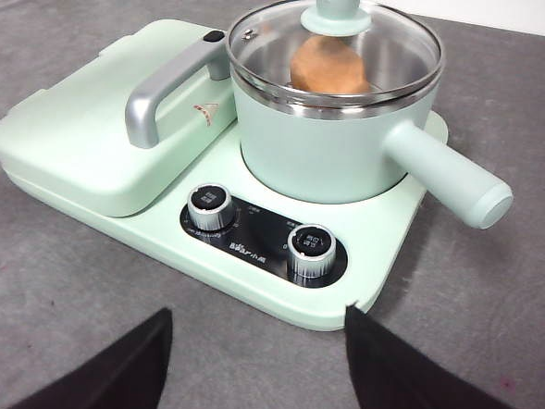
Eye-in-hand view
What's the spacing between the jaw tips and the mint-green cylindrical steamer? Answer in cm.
18.7
